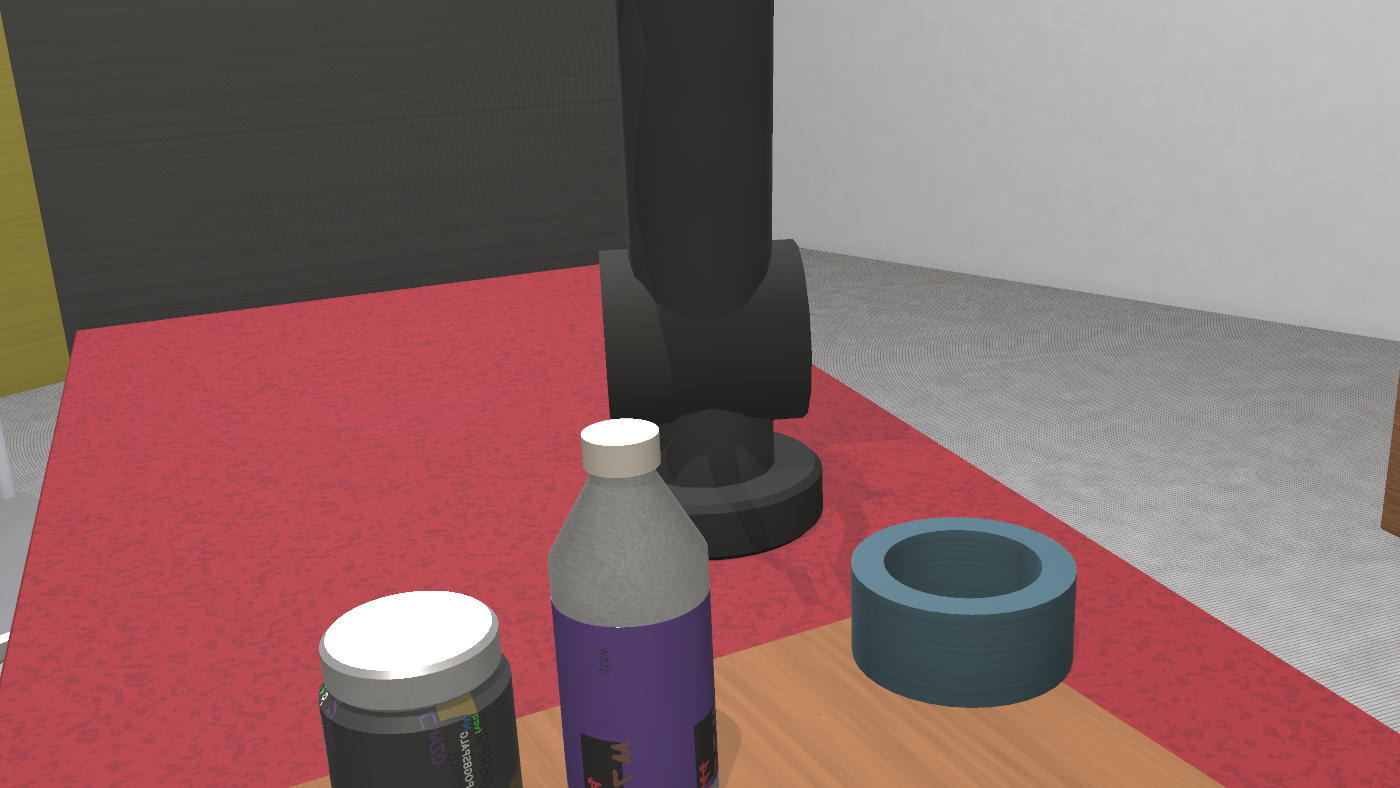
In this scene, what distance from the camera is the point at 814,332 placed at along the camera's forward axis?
3943 mm

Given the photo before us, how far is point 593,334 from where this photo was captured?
1260 mm

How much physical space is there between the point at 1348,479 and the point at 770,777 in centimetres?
253.0

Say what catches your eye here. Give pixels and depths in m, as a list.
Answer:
- bottle (632,623): 0.519 m

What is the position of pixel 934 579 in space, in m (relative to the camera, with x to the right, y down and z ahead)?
(0.122, 0.096, 0.717)

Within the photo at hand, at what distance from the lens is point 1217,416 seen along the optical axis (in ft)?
10.342

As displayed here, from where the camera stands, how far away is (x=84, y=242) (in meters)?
1.334

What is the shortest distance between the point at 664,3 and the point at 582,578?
30.3 cm

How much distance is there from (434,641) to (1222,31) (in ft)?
12.336

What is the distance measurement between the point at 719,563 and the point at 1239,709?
0.291 m

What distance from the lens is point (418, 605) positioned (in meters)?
0.472

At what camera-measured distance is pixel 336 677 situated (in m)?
0.437

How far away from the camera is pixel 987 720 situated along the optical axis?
0.627m

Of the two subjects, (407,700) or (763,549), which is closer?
(407,700)

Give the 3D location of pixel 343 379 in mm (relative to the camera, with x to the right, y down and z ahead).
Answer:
(-300, -12, 1164)

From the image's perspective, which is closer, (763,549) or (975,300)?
(763,549)

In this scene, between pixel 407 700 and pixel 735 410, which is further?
pixel 735 410

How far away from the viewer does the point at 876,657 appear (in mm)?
657
